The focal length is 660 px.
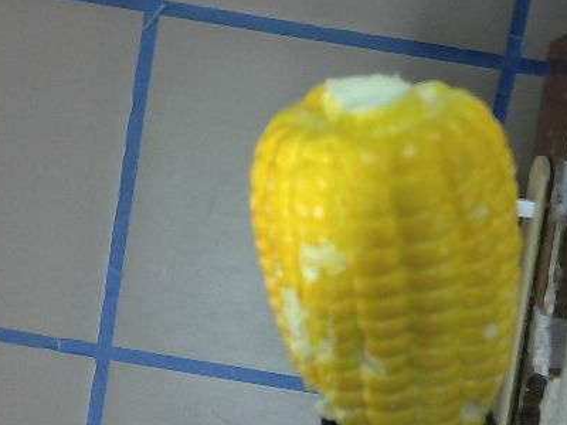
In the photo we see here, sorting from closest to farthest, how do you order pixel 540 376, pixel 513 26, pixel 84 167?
1. pixel 540 376
2. pixel 513 26
3. pixel 84 167

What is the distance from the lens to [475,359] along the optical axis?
115 mm

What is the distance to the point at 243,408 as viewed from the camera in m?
0.48

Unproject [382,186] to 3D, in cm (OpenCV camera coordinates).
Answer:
(1.5, -0.4, 10.0)

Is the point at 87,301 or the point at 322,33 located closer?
the point at 322,33

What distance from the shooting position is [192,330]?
1.557ft

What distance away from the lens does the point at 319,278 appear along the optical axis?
0.11m

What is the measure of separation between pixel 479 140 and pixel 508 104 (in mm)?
347

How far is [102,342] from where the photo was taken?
19.08 inches

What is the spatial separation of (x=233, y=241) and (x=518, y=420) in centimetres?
23.8

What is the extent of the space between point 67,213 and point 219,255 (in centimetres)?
11.0

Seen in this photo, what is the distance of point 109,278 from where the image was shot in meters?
0.48

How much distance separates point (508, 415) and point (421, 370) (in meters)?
0.20

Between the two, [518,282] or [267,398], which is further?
[267,398]

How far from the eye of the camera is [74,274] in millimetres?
481

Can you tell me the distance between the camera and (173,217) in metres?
0.47

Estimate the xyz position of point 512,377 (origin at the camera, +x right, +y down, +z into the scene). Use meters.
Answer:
(0.101, 0.073, 0.284)

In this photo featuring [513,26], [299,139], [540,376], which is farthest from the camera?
[513,26]

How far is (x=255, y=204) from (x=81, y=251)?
0.39 m

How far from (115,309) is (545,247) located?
31.8cm

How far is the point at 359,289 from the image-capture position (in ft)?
0.35

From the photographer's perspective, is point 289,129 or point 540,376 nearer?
point 289,129

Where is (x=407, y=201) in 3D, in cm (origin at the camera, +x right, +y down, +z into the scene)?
(1.9, -0.2, 10.0)
